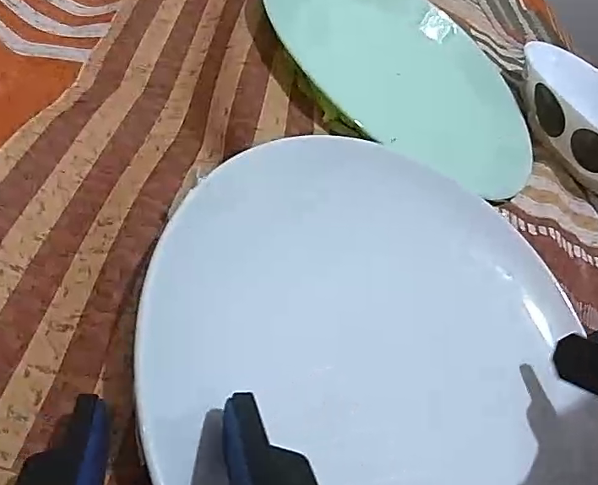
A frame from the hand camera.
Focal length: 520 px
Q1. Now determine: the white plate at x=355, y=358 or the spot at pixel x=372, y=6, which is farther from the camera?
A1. The more distant is the spot at pixel x=372, y=6.

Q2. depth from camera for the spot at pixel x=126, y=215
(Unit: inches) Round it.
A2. Close to 7in.

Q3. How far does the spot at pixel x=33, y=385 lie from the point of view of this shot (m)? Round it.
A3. About 0.12m.

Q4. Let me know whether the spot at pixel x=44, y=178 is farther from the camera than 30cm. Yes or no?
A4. no

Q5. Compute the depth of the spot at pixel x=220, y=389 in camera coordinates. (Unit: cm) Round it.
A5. About 12cm from the camera.

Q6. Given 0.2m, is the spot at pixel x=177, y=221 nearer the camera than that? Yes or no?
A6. yes

